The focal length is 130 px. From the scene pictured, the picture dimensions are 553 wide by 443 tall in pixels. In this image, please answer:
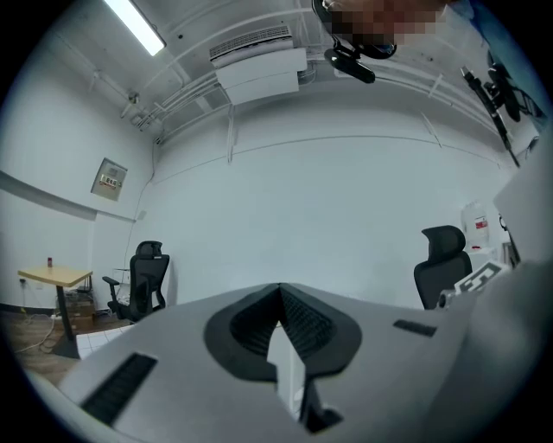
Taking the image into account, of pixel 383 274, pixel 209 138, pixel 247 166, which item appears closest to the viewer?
pixel 383 274

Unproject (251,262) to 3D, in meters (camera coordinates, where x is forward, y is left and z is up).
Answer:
(0.955, 0.186, -0.314)

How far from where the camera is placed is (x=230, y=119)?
1.25 meters

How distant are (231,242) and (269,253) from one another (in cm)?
32.7

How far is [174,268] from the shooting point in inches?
42.68

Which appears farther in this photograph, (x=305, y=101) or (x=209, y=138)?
(x=209, y=138)

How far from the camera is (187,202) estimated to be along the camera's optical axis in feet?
3.91

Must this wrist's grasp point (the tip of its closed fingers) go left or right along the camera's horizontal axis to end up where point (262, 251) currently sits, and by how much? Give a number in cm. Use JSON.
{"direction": "left", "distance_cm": 11.4}

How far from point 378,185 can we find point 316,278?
2.893 ft

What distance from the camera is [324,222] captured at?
0.91m

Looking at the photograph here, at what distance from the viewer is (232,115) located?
1248 mm

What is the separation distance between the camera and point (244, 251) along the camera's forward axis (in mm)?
984

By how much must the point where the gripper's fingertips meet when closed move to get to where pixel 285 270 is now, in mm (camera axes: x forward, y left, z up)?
(790, -58, -299)

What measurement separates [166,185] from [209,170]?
0.72 metres

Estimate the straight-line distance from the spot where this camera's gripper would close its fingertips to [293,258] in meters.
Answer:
0.83

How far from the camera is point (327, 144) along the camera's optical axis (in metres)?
1.02

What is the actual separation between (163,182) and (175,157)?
15.49 inches

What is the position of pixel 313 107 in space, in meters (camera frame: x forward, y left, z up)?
(1.133, -0.405, 1.250)

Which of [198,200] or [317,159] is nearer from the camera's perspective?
[317,159]

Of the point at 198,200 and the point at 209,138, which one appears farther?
the point at 209,138

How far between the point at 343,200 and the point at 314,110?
3.490 ft

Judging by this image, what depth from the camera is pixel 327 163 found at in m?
0.99

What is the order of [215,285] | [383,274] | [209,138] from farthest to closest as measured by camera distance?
[209,138]
[215,285]
[383,274]

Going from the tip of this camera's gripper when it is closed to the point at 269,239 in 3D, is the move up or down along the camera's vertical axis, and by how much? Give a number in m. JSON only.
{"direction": "down", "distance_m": 0.081}

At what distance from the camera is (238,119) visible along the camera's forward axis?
1.30 m

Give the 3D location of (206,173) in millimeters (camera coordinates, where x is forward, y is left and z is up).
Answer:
(1214, 720, 498)

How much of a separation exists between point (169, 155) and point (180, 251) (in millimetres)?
1444
